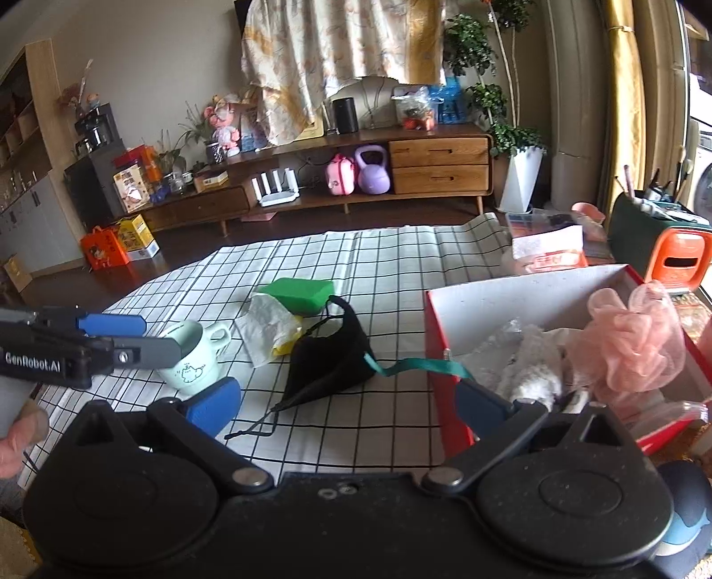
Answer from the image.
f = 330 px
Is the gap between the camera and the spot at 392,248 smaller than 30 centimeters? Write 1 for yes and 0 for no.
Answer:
0
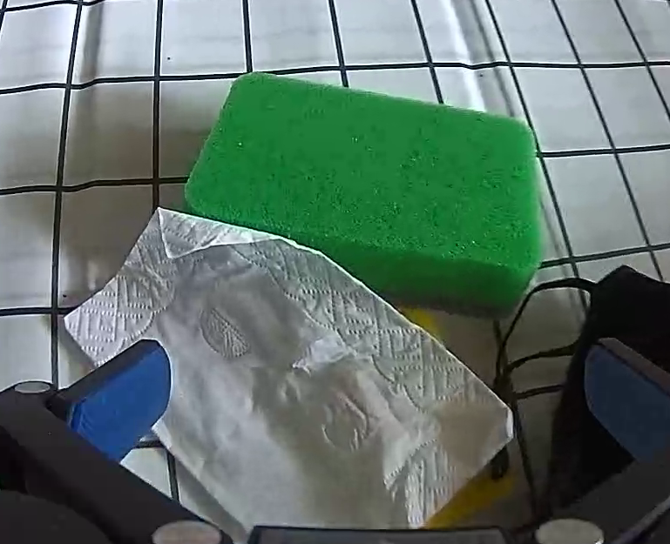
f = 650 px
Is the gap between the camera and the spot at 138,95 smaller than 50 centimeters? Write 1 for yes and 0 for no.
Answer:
1
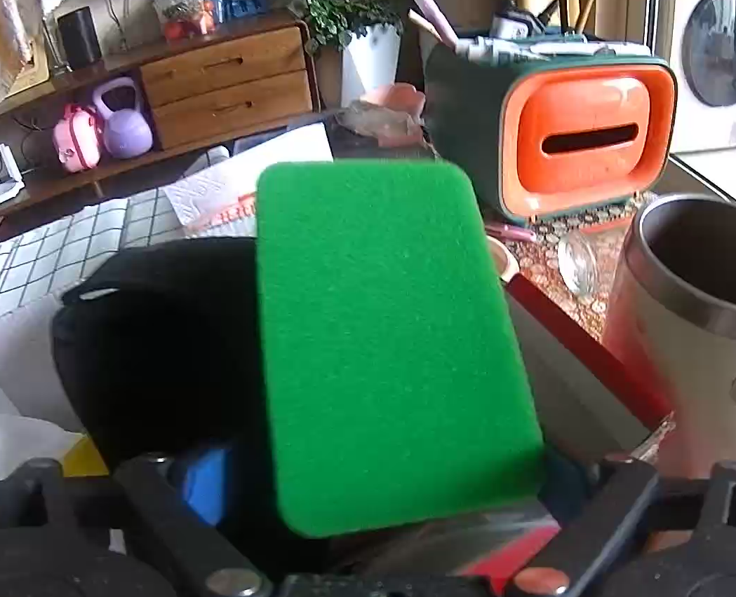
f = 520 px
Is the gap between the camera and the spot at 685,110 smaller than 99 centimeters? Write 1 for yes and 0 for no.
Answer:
0
